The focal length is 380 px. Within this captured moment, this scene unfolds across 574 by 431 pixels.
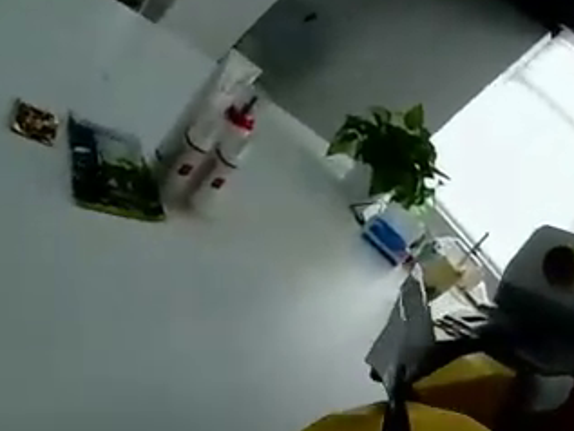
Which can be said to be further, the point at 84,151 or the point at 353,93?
the point at 353,93

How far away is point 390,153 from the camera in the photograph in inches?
45.62

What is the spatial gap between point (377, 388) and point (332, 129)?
8.441 feet

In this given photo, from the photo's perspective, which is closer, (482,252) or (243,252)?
(243,252)

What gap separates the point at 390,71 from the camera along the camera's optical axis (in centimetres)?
267.6

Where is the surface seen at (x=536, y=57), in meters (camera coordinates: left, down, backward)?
(-1.708, -1.187, -2.149)

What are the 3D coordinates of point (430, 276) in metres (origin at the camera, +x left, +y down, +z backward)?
(-0.380, 0.164, -0.967)

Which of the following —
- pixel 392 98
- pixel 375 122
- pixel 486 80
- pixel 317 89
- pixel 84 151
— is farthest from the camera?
pixel 317 89

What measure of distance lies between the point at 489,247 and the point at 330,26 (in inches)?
87.55

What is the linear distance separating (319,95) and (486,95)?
1.280 metres

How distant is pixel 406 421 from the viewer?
85 millimetres

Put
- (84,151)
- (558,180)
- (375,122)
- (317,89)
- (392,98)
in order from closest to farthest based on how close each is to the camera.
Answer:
(84,151)
(375,122)
(558,180)
(392,98)
(317,89)

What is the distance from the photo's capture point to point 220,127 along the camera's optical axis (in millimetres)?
429

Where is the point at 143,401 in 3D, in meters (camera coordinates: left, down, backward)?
(0.106, 0.122, -0.230)

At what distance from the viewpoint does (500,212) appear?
85.10 inches

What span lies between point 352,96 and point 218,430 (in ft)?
9.221

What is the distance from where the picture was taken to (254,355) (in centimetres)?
34.9

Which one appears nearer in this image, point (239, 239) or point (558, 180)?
point (239, 239)

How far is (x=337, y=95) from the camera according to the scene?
2.862 metres

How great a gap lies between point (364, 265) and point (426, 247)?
1.291 ft

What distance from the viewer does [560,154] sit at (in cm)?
198.7

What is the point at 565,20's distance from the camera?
2.016 m

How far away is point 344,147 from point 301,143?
150 millimetres
